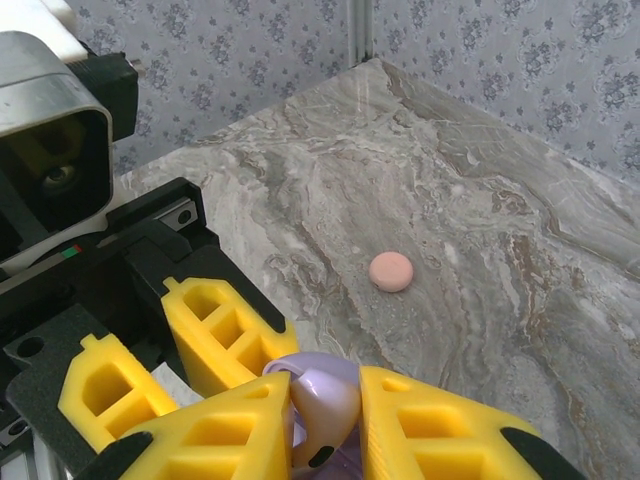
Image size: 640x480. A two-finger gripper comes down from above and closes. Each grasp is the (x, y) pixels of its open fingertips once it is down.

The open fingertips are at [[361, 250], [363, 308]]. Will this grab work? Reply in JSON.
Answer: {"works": false, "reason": "slips"}

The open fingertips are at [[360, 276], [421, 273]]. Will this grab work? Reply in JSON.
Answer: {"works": true}

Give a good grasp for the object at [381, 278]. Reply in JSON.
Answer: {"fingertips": [[360, 273], [421, 278]]}

